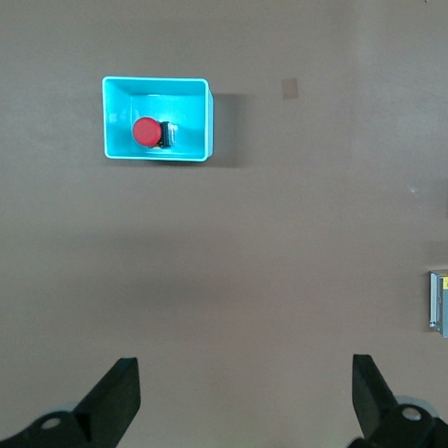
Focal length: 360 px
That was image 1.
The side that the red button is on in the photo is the left.
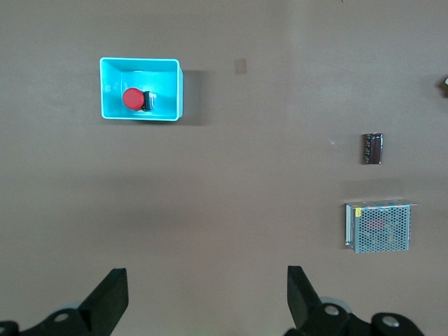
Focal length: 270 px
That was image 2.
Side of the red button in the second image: left.
